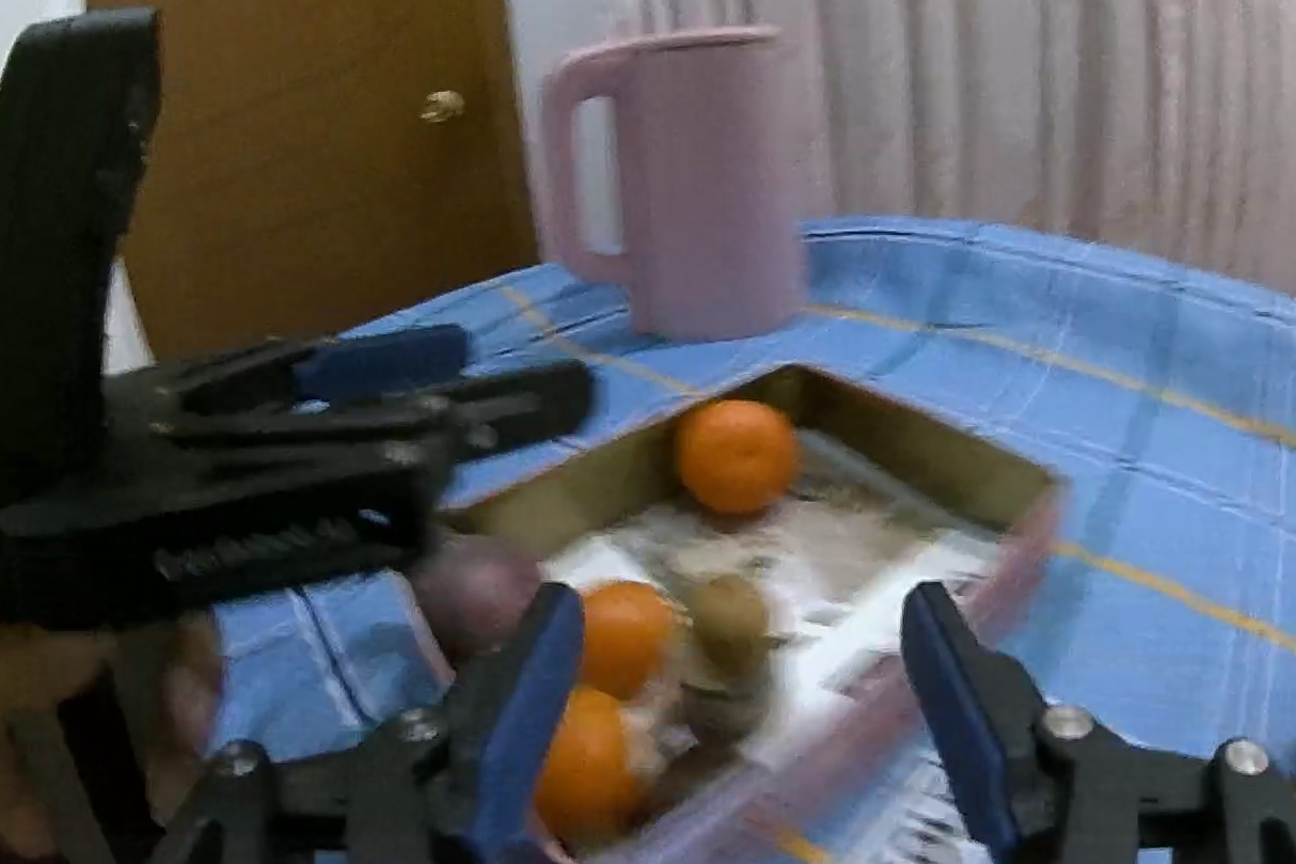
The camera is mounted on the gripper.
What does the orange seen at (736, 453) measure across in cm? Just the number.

5.0

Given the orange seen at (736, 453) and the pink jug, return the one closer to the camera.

orange

